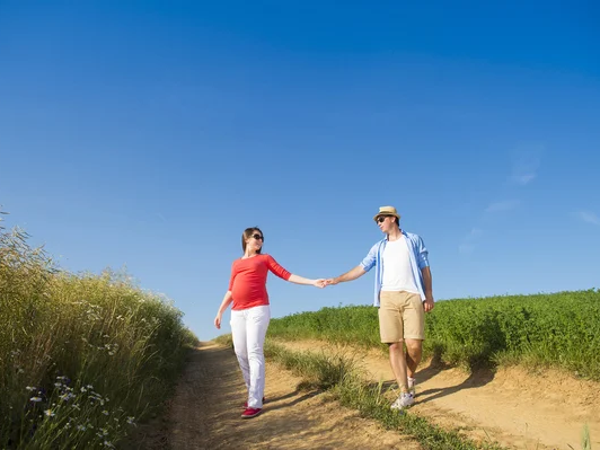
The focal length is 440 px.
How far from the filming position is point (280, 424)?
5.70 metres

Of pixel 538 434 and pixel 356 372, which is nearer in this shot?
pixel 538 434

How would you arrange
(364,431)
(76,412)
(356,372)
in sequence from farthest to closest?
(356,372), (364,431), (76,412)

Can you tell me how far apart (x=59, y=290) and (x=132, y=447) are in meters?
3.10

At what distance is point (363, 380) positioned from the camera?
7091 millimetres

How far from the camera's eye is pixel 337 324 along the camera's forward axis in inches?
717

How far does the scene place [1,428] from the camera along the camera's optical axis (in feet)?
11.8

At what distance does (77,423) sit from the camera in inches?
152

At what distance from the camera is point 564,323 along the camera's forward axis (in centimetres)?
791

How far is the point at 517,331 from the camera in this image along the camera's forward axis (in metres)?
8.63

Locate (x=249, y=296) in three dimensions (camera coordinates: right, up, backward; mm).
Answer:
(-729, -1035, -6358)

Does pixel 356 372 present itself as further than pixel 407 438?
Yes

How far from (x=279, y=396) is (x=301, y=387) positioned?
40 cm

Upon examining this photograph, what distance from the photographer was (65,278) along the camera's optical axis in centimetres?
818

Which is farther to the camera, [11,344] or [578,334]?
[578,334]

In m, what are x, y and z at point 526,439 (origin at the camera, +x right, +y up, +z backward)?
(2.73, -2.59, -5.33)

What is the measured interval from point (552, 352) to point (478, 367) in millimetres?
1426

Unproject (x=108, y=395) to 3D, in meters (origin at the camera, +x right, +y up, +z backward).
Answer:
(-2.28, -2.03, -5.20)

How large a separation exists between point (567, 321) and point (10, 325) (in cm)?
849

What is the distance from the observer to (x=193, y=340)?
88.1 feet

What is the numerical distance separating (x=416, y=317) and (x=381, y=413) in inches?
59.0

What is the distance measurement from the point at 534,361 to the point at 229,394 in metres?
5.57

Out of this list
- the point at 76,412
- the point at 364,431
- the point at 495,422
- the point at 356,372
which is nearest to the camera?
the point at 76,412
